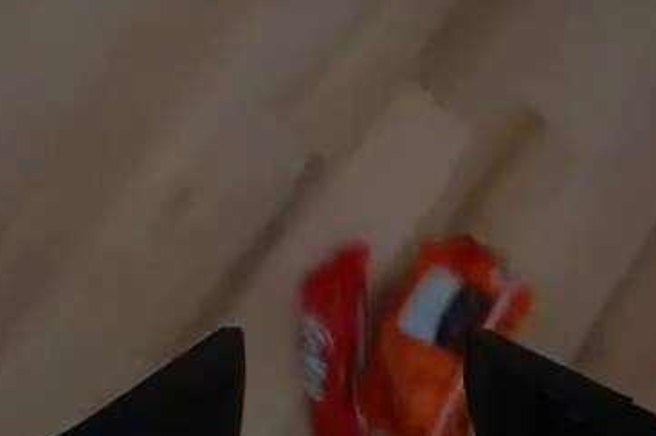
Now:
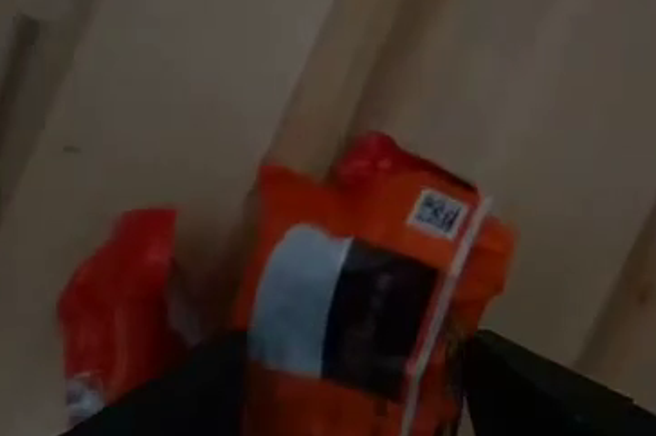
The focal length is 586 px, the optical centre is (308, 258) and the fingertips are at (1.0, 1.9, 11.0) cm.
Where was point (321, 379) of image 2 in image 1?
[431, 339]
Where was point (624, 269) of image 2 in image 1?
[586, 337]
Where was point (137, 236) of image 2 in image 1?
[349, 259]
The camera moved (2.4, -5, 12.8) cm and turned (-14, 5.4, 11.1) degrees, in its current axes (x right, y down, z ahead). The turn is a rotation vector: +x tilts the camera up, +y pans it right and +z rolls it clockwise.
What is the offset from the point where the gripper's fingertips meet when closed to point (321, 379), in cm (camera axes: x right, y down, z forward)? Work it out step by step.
Same point in image 1: (431, 339)
Lens distortion: small
Corrected for the turn = (431, 339) rotated by (14, -5.4, -11.1) degrees = (374, 176)
Disparity in y = 176 - 379 = -203 px
Pixels from centre = 176 - 258 = -82 px
Depth = (focal length · move down - pixels from centre · move ahead) / disparity = (586 · (-5) - (-82) · 12.8) / (-203) = (-2930 - (-1049.6)) / (-203) = -1880.4 / (-203) = 9.3 cm
Right of the camera = (x - centre x) · depth / focal length = (321 - 308) · 9.3 / 586 = 0.2 cm
Down from the camera = (y - centre y) · depth / focal length = (379 - 258) · 9.3 / 586 = 1.9 cm
Offset = (right, down, depth) - fingertips = (0.2, 1.9, 9.3) - (1.0, 1.9, 11.0) = (-0.8, 0.0, -1.7) cm
Is that point where the fingertips would close? yes
